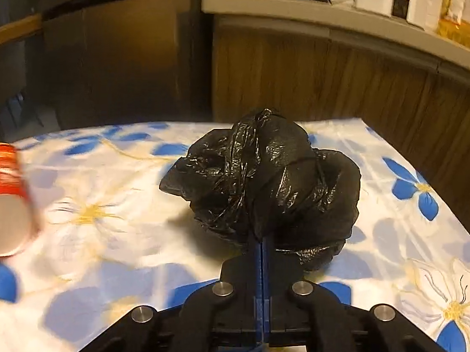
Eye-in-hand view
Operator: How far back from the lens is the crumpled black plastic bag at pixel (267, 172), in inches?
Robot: 4.7 in or so.
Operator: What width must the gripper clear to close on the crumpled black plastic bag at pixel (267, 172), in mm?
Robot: It's about 69 mm across.
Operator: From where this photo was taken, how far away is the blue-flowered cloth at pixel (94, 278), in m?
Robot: 0.127 m.
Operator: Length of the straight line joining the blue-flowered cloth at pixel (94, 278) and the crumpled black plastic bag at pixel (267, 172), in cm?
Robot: It comes to 12.4 cm.
